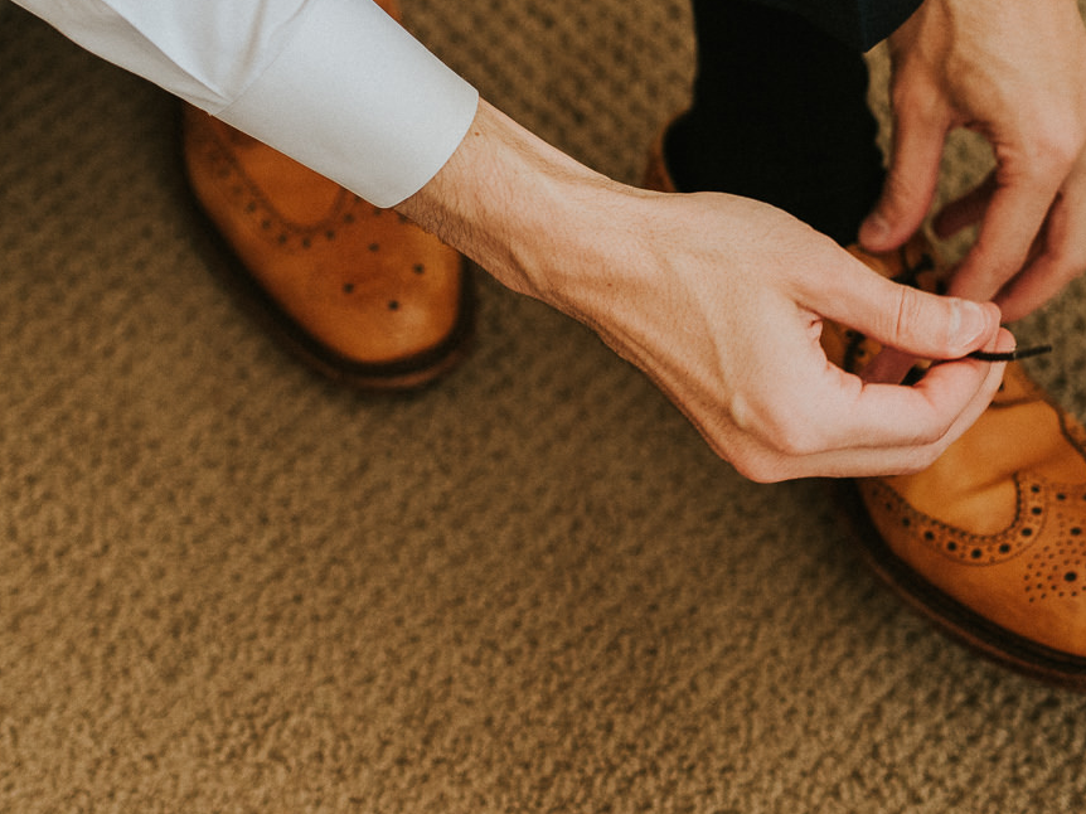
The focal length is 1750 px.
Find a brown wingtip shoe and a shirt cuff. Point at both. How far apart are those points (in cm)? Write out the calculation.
Brown wingtip shoe: at (1012, 529), depth ≈ 67.5 cm
Shirt cuff: at (355, 97), depth ≈ 52.9 cm
Offset across the image ≈ 28.3 cm
Depth offset = 67.5 − 52.9 = 14.6 cm
Total distance = √(offset across the image² + depth offset²) = √(28.3² + 14.6²) = 31.8 cm
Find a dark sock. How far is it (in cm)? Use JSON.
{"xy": [777, 115], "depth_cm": 65.2}
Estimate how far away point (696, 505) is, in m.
0.735
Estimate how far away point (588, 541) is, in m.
0.730
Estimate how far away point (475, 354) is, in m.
0.767
